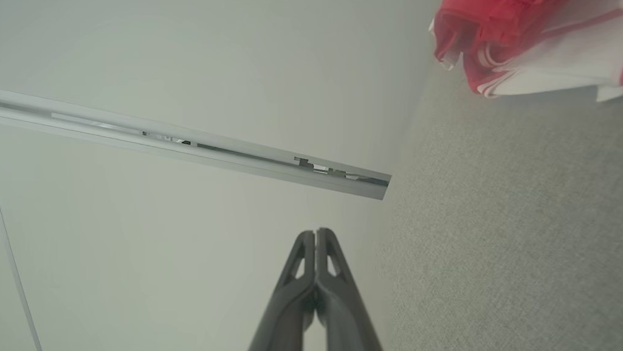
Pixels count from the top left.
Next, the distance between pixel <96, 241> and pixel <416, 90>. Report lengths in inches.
about 32.5 inches
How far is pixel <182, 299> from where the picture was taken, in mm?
about 825 millimeters
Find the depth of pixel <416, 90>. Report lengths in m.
about 0.637 meters
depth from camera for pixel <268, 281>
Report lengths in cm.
about 81.5 centimeters
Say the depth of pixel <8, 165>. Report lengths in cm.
about 62.4 centimeters
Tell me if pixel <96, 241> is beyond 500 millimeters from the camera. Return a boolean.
true
